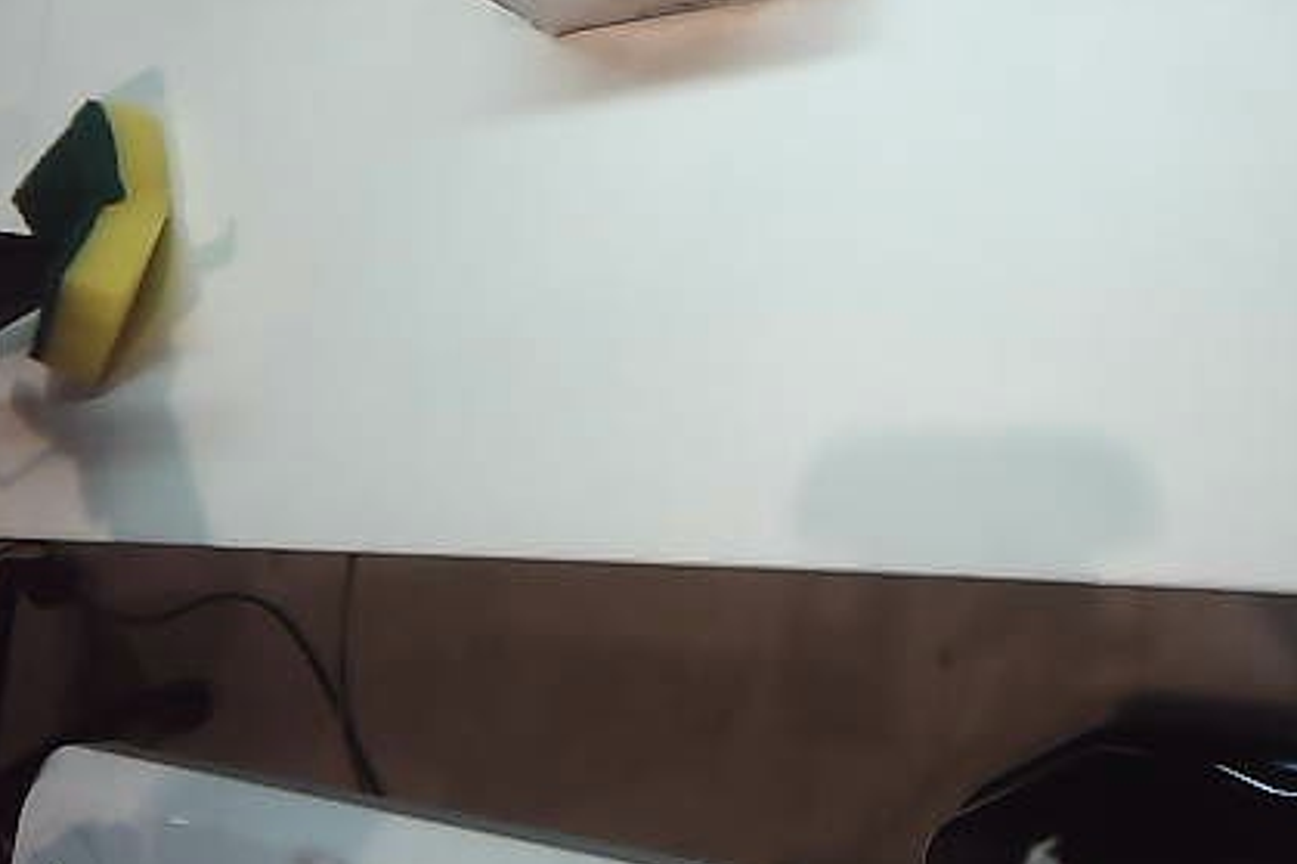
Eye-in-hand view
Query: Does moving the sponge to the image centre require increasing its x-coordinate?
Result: Yes
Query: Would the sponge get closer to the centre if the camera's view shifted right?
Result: No
